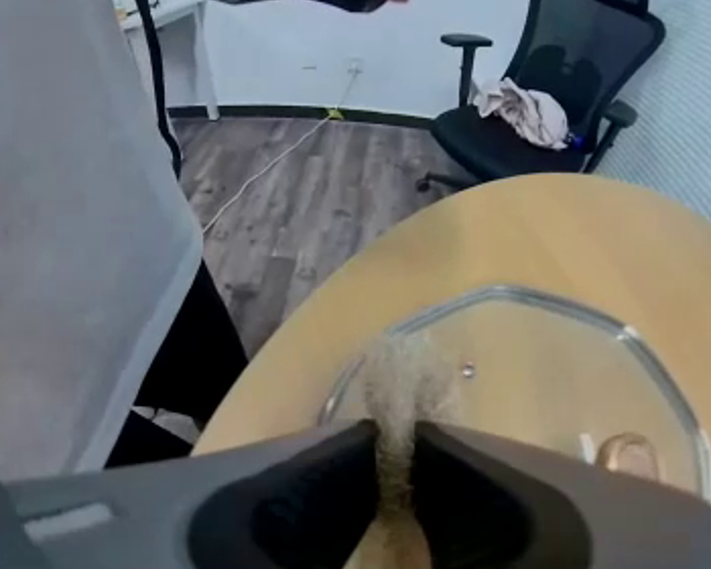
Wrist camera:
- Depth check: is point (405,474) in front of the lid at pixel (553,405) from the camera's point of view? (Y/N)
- Y.
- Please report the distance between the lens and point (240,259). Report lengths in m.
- Around 1.189 metres.
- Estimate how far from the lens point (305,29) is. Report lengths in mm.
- Around 1408 millimetres.
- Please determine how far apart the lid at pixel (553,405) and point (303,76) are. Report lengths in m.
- Around 2.014 metres.
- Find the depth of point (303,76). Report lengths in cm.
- Around 162.3 centimetres.
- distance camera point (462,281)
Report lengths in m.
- Around 0.232 metres.
